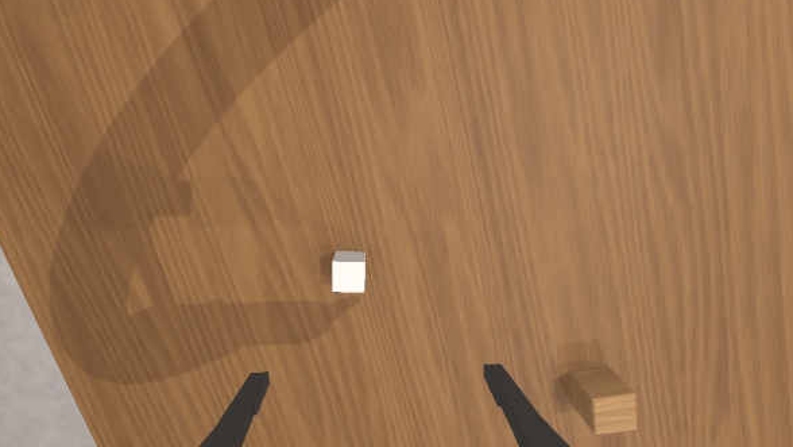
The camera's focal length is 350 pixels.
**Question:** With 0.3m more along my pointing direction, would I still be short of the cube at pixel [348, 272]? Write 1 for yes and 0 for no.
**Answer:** 0

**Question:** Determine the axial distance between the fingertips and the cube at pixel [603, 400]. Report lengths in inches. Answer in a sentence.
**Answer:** The along-axis distance from the fingertips to the cube at pixel [603, 400] works out to 3.7in.

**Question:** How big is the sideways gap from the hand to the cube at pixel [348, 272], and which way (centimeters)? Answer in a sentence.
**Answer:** The arm's lateral step to align the jaws with the cube at pixel [348, 272] is 1.9cm left.

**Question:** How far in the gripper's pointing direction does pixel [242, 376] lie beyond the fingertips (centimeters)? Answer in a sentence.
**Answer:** Counting only the direction the gripper points, pixel [242, 376] is ahead of the jaw tips by 13.4cm.

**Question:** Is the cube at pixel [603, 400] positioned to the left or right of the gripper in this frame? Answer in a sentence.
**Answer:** Relative to the end effector, the cube at pixel [603, 400] falls on the right.

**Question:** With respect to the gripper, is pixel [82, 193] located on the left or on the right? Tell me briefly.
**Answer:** Pixel [82, 193] is positioned to the gripper's left.

